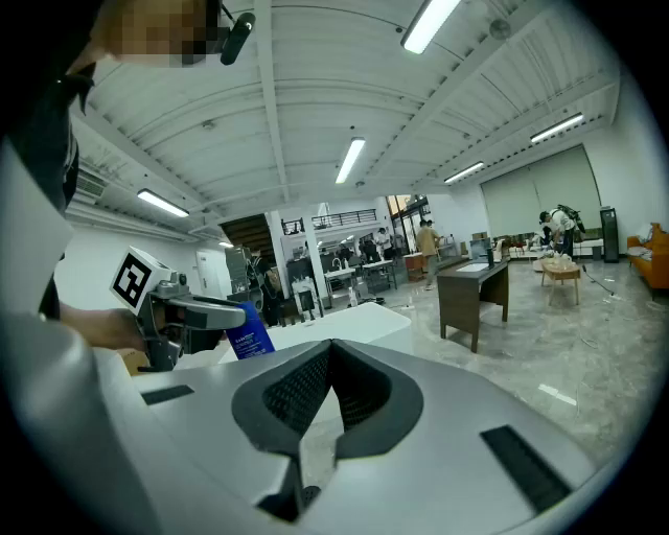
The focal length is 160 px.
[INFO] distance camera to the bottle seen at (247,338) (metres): 0.19
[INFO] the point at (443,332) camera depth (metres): 1.53
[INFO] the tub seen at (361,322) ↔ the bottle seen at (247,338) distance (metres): 1.25
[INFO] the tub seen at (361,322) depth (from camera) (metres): 1.33
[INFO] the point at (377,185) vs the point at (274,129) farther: point at (377,185)
